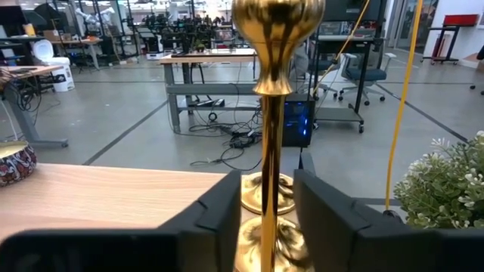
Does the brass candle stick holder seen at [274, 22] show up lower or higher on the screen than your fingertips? higher
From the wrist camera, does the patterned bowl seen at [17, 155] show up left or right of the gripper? left
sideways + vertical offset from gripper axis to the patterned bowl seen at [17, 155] left: 26.8 cm, then down: 6.0 cm
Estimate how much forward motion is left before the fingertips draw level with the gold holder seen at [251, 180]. 13.7 cm
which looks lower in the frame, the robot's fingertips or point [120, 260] point [120, 260]
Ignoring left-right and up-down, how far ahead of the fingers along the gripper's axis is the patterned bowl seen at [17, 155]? 15.5 cm
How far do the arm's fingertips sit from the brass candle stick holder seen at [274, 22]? 6.7 cm
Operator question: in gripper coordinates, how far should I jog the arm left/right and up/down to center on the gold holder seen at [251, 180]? left: 0.2 cm, then down: 8.0 cm
